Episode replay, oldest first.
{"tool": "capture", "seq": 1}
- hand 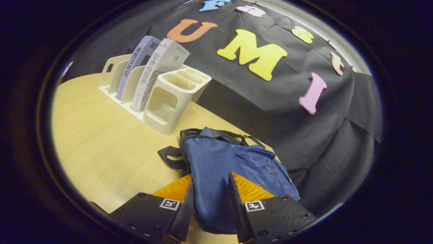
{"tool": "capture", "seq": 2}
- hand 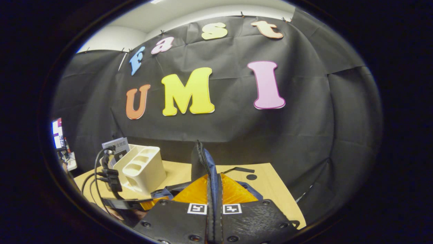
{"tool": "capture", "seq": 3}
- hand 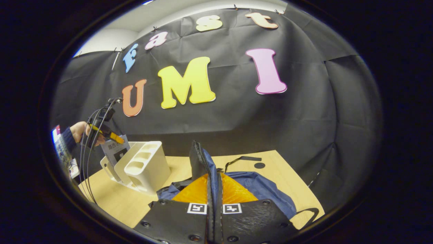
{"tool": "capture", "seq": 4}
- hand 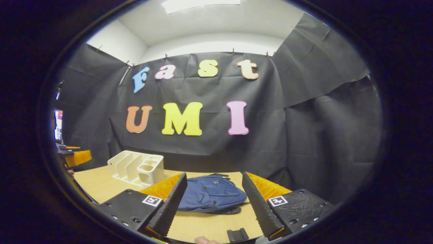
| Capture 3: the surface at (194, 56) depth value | 22.2 in |
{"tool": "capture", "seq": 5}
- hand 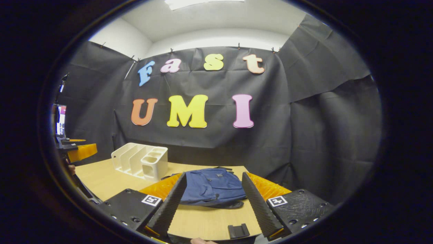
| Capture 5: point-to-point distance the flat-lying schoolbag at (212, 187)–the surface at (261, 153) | 24.2 in |
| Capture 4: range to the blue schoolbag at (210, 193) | 13.8 in |
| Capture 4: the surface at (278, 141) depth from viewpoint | 30.5 in |
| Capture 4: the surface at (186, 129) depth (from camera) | 35.3 in |
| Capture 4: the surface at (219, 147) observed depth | 33.8 in |
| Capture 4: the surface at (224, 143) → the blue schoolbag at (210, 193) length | 21.0 in |
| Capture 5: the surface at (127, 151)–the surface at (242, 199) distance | 29.8 in |
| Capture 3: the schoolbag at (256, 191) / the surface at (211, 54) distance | 30.7 in |
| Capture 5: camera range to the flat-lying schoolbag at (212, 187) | 14.0 in |
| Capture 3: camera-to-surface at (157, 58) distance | 23.7 in |
